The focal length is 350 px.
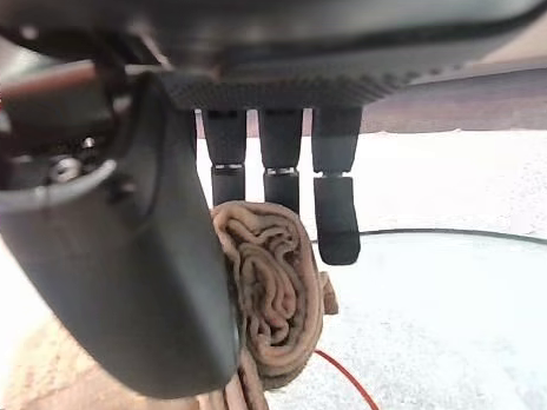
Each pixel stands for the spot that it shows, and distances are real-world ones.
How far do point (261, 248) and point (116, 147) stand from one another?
6.9cm

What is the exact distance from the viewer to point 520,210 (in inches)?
22.91

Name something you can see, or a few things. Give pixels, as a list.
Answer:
- cloth (271,289)

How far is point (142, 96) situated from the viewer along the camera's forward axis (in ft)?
0.191

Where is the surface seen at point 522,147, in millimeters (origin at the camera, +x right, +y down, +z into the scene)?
(440, -102, 670)

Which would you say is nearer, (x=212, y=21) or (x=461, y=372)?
(x=212, y=21)

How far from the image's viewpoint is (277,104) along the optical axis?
0.077 m

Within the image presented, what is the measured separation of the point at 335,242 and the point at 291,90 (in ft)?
0.244

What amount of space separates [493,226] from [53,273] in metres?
0.648

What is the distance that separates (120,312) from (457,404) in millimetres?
510

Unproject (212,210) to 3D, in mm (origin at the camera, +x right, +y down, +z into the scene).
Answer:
(-21, 2, 121)

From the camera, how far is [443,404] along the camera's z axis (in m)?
0.460

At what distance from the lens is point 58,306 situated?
6.7 cm

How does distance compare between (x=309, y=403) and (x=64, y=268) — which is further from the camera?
(x=309, y=403)

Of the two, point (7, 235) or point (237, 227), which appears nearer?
point (7, 235)

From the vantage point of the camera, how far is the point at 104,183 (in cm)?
5.4

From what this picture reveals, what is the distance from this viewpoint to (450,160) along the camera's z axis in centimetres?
73.7

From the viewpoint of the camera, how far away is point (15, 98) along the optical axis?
0.174ft
